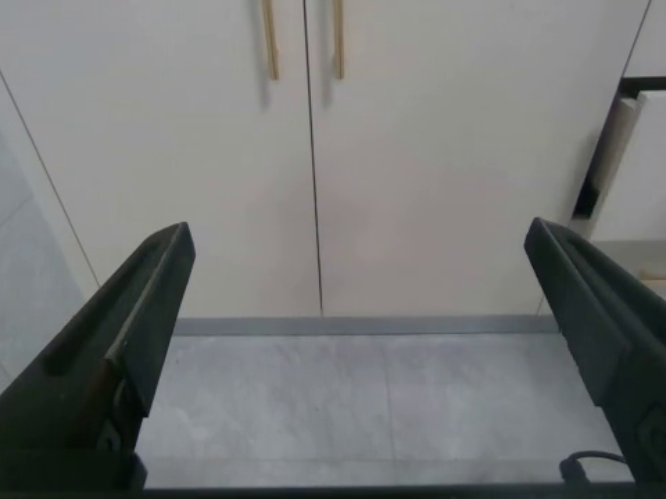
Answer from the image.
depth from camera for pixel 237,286 821 millimetres
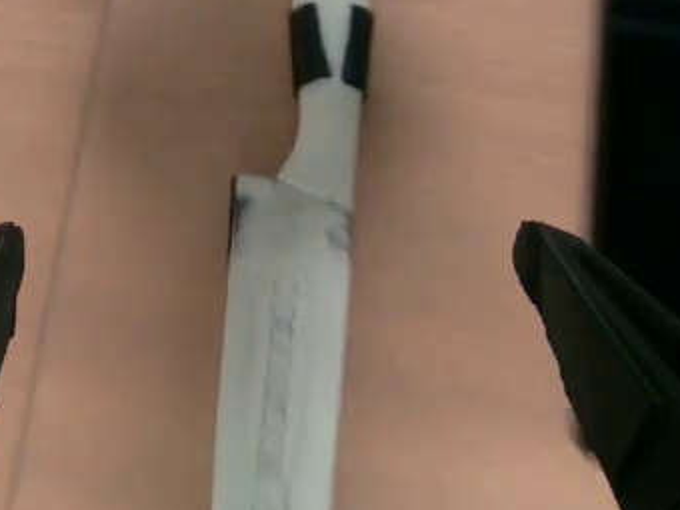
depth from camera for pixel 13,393 216 millimetres
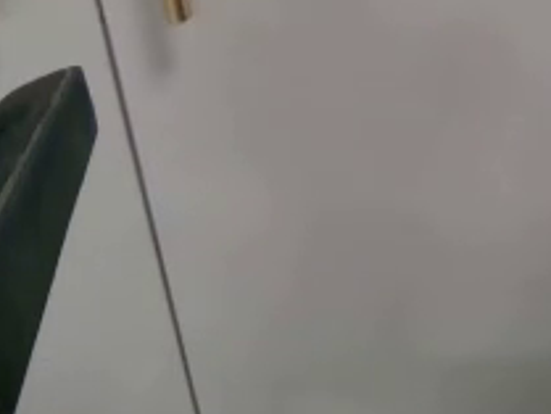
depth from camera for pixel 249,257 442 millimetres
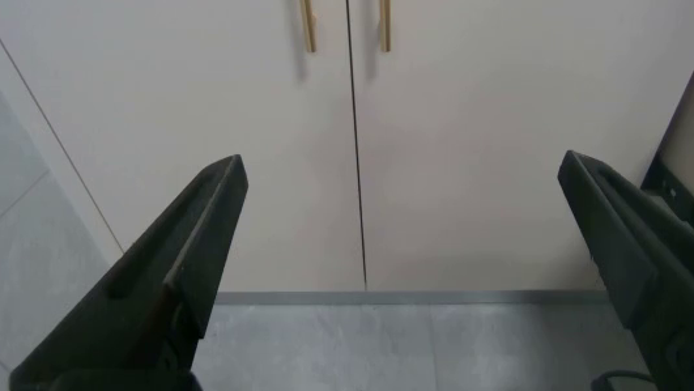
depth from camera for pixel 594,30 453 millimetres
